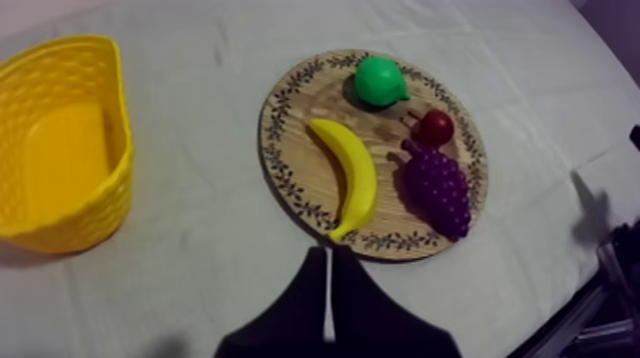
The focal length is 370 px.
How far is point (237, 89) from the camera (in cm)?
48.0
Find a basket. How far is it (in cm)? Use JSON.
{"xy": [57, 152], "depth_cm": 37.9}
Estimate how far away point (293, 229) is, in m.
0.412
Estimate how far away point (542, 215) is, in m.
0.503
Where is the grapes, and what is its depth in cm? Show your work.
Position in the image: (437, 186)
Edges: (432, 148), (441, 234)
Apparent size = √((441 − 432)² + (234 − 148)²) = 86 px
Real size ≈ 10.6 cm
Depth = focal length × real size / apparent size = 370 × 10.6 / 86 = 45.6 cm
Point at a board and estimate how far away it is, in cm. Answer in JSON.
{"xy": [295, 162], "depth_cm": 44.2}
